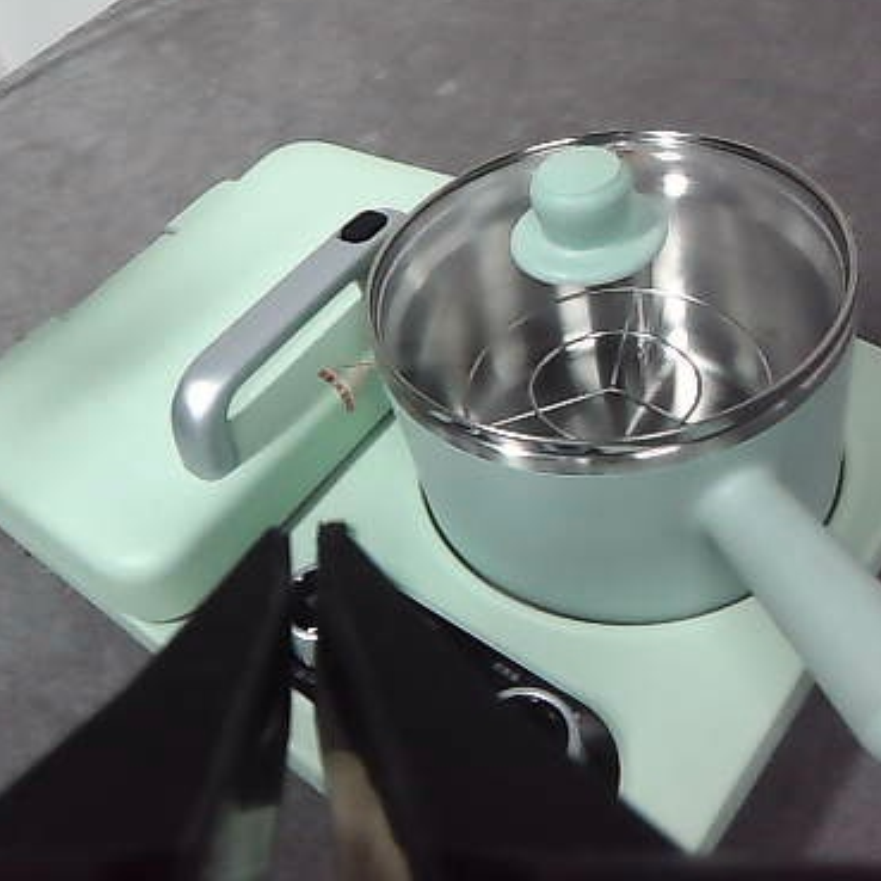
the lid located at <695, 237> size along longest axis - 15 cm
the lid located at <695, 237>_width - 10 cm
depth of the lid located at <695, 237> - 39 cm
